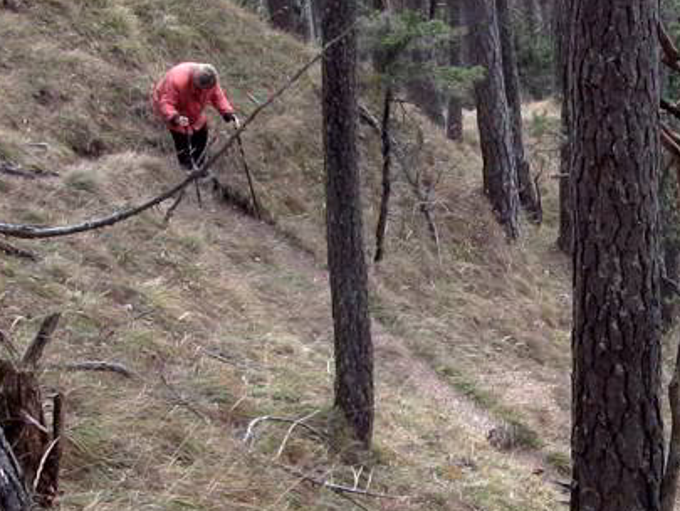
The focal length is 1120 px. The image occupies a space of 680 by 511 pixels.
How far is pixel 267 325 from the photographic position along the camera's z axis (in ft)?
39.7

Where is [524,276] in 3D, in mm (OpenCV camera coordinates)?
(2983, 344, 18002)

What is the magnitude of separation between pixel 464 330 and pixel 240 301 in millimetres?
4172

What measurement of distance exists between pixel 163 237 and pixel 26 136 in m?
2.08

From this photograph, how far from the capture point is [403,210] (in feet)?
57.4

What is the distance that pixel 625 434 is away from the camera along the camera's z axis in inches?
274

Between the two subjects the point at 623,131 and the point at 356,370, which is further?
the point at 356,370

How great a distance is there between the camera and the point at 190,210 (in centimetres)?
1462

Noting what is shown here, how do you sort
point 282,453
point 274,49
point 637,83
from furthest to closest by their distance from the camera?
point 274,49, point 282,453, point 637,83

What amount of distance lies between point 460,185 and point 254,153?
4222mm

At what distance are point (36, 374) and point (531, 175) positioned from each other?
16.5 m

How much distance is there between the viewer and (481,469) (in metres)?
10.8

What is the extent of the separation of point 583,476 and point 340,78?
364 centimetres

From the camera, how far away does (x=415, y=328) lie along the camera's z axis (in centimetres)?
1477

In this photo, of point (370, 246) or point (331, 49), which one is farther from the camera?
point (370, 246)

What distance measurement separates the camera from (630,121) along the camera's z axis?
263 inches

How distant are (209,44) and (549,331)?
281 inches

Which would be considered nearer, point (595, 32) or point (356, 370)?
point (595, 32)

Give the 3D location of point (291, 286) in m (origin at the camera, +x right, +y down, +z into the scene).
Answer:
(-0.59, 0.40, 13.84)

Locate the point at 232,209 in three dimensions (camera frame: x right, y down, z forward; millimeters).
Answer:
(-1432, -594, 15439)

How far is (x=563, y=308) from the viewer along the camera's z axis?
698 inches

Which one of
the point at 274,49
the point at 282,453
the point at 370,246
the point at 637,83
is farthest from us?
the point at 274,49

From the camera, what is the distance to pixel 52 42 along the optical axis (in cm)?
1632
